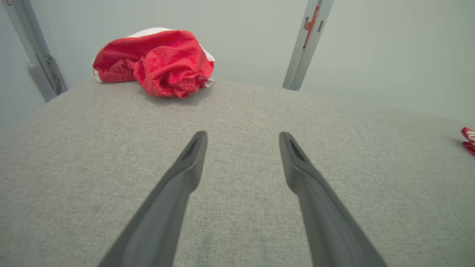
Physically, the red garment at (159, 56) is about 21.5 centimeters in length.
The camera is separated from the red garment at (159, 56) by 31.3 centimeters.
